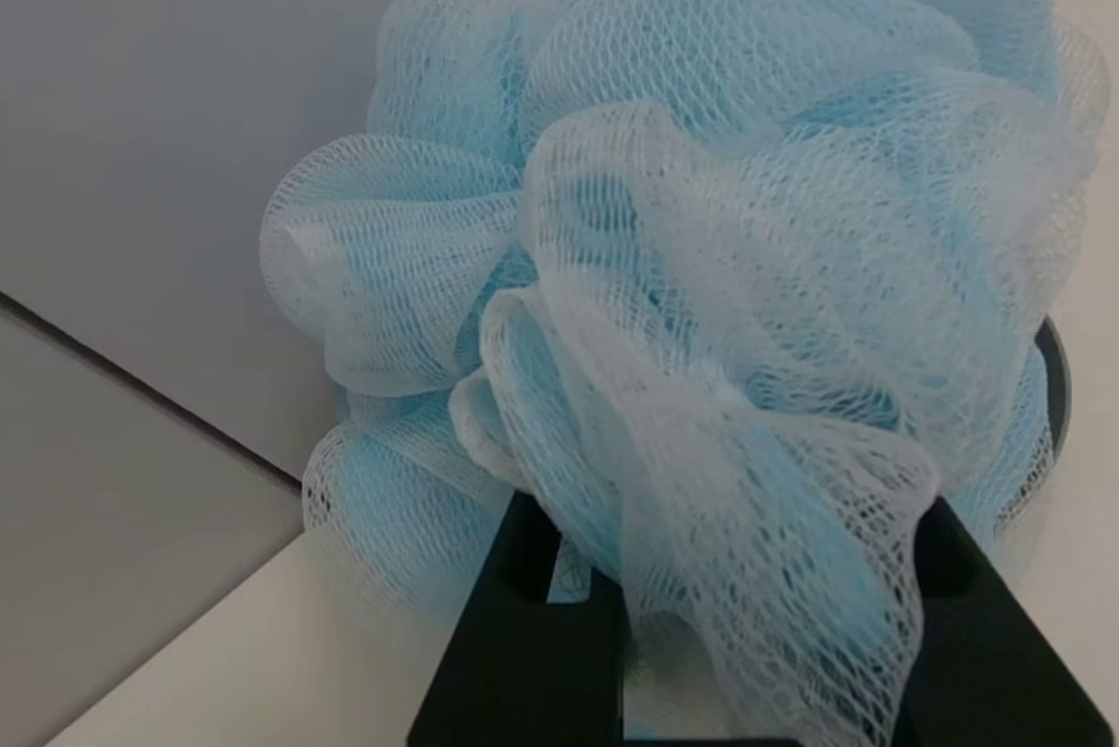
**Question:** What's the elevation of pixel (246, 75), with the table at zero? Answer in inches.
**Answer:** It's 4.7 inches up.

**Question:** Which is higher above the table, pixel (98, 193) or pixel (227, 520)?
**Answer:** Pixel (98, 193) is higher.

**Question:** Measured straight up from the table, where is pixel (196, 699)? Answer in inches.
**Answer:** It's 0.0 inches up.

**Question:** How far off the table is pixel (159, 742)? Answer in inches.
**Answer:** It's 0.0 inches up.

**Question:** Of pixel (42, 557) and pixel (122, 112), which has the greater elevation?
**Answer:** It's pixel (122, 112).

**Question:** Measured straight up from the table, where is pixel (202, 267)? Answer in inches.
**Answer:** Its height is 3.6 inches.

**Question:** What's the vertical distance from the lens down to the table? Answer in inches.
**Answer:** It's 7.7 inches up.

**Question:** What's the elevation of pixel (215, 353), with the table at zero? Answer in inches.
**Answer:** It's 2.9 inches up.

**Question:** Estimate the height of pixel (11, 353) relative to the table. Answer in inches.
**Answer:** It's 4.0 inches up.

